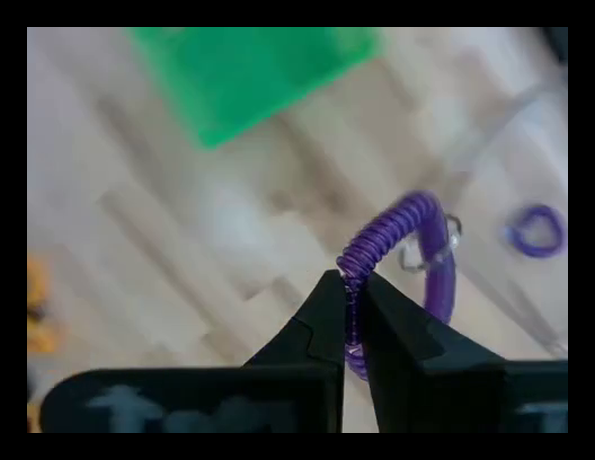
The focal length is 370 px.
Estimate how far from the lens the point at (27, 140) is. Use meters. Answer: 0.33 metres
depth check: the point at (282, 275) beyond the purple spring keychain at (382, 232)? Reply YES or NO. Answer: YES
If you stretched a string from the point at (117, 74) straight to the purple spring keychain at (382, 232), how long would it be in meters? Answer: 0.31 metres
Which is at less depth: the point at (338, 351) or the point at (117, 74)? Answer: the point at (338, 351)
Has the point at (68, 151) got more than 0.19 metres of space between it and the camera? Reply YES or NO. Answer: YES
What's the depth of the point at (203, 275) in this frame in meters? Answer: 0.35 metres
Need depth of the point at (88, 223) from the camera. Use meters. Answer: 0.34 metres
